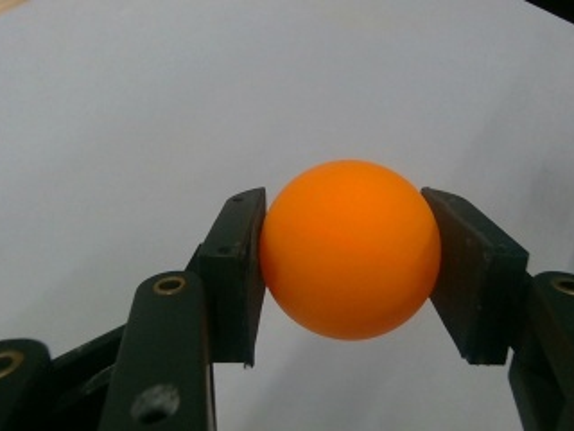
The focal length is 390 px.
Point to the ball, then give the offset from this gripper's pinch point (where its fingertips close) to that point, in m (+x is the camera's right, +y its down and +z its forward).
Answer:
(350, 248), offset (-0.001, 0.005, -0.031)

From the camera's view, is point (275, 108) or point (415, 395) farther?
point (275, 108)

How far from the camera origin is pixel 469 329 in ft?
0.255

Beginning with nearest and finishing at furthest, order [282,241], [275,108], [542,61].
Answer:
[282,241], [275,108], [542,61]

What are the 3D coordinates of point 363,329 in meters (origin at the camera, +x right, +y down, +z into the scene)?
(0.017, 0.025, 0.085)

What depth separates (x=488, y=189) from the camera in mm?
230

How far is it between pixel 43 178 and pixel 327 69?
0.592 feet

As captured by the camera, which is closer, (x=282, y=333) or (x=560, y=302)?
(x=560, y=302)

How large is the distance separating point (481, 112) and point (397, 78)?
62 mm

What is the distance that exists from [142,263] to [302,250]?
12.5 cm

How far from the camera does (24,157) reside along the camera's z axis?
0.674ft

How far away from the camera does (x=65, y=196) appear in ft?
0.648

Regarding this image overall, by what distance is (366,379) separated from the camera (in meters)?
0.172

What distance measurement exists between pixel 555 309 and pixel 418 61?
0.252 meters

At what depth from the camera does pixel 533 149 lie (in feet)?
0.813

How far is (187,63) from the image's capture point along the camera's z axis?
249mm

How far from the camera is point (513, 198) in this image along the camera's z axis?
228mm

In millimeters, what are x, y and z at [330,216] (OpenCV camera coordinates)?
(9, 0, 83)
